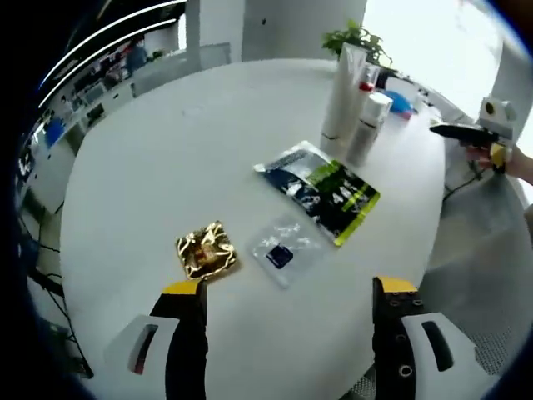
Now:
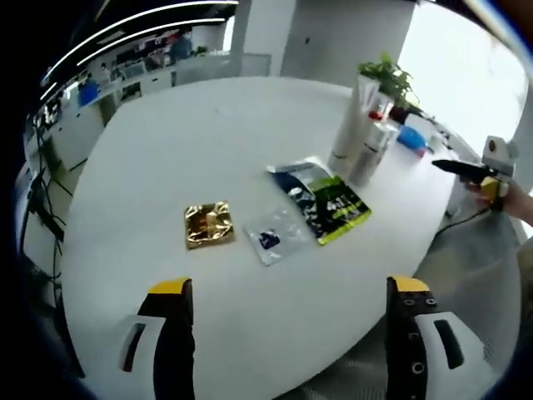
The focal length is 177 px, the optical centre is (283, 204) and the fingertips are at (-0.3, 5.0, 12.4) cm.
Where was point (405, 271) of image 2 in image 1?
[423, 252]
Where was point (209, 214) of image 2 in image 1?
[204, 242]
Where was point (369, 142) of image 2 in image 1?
[364, 117]
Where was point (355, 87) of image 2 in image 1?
[341, 60]
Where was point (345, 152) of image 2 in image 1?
[337, 132]
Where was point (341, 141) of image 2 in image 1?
[333, 120]
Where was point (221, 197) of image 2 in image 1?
[212, 220]
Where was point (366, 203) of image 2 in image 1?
[372, 186]
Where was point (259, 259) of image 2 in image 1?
[274, 282]
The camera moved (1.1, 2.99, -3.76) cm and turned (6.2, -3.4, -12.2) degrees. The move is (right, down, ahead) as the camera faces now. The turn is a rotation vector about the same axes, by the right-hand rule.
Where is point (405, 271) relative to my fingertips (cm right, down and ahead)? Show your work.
Match in image 1: (423, 252)
Lens distortion: too large to triangulate
Depth ≈ 20.9 cm
Right of the camera ≈ 18.5 cm
Down from the camera ≈ 10.1 cm
From the fingertips = (right, down, depth) − fingertips = (18.5, 10.1, 20.9) − (-0.3, 5.0, 12.4) = (18.8, 5.1, 8.5) cm
Would closing now pinch that exact spot? no
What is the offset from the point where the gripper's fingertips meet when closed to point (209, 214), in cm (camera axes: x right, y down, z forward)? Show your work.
Match in image 1: (204, 242)
Lens distortion: small
With the camera's turn undone = (204, 242) rotated by (-6.2, 3.4, 12.2) degrees = (206, 245)
Shift in y = 245 − 214 = 31 px
Pixels from centre = 245 − 204 = 41 px
Depth = (focal length × move down − pixels from centre × move ahead) / shift = (177 × 2.99 − 41 × (-3.76)) / 31 = (529.23 − (-154.16)) / 31 = 683.39 / 31 = 22.0 cm
Right of the camera ≈ -9.9 cm
Down from the camera ≈ 1.3 cm
From the fingertips = (right, down, depth) − fingertips = (-9.9, 1.3, 22.0) − (-0.3, 5.0, 12.4) = (-9.6, -3.7, 9.6) cm
Would closing now pinch that exact spot? no
